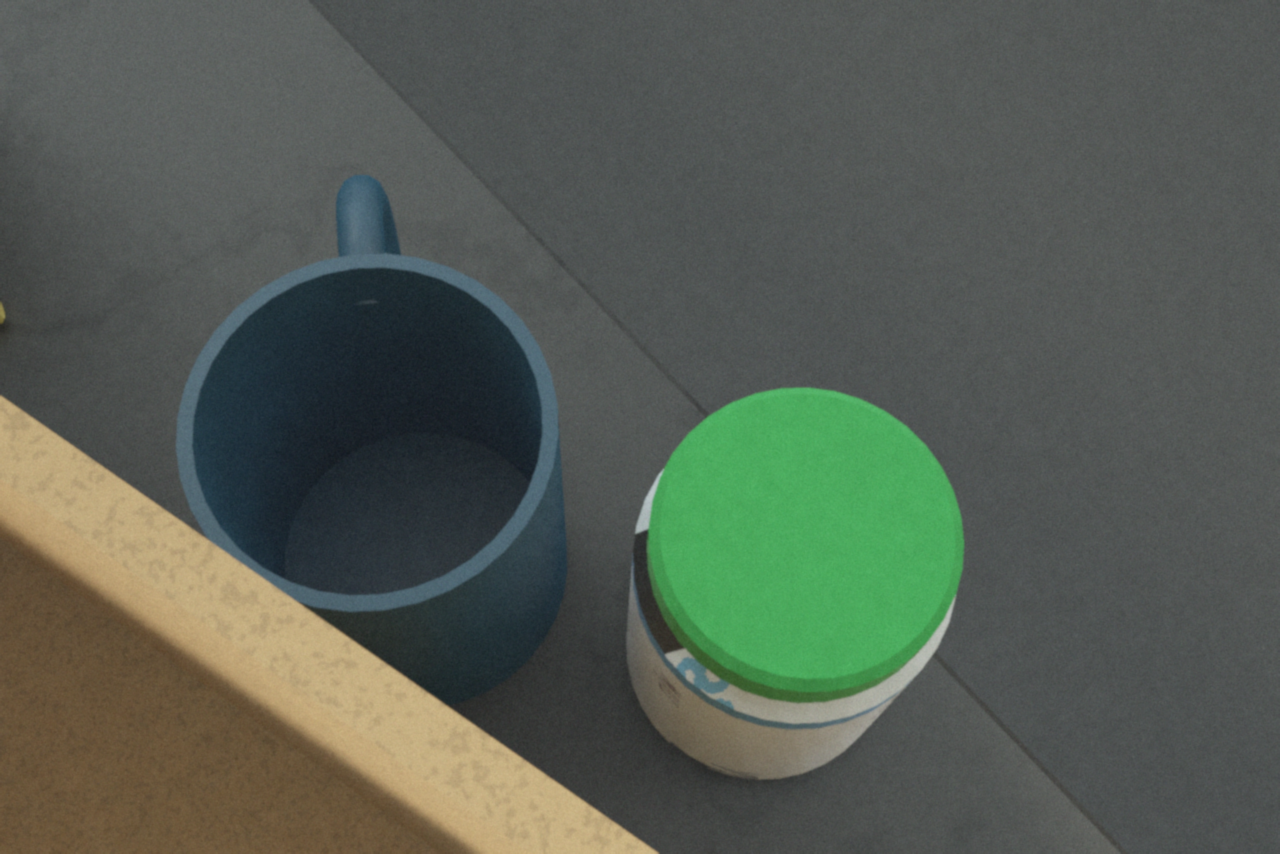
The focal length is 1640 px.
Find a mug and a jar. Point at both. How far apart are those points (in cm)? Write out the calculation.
Mug: at (386, 456), depth: about 40.8 cm
Jar: at (788, 580), depth: about 29.7 cm
Gap in the image plane: about 9.2 cm
Depth gap = 40.8 - 29.7 = 11.1 cm
Straight-line distance = sqrt(gap in the image plane^2 + depth gap^2) = sqrt(9.2^2 + 11.1^2) = 14.4 cm
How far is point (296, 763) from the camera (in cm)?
38.3
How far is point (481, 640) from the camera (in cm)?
34.5
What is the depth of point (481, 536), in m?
0.401
